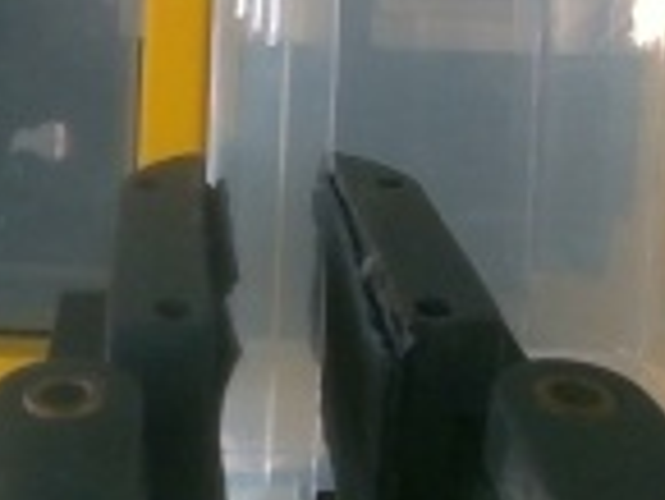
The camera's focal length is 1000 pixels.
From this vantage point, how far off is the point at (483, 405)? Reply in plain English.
Looks like 3.1 in.
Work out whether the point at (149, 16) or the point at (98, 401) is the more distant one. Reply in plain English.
The point at (149, 16) is the farther one.
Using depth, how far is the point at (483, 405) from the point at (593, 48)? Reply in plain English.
4.4 in
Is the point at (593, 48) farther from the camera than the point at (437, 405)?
Yes
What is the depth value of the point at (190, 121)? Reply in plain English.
I'd estimate 7.2 in.
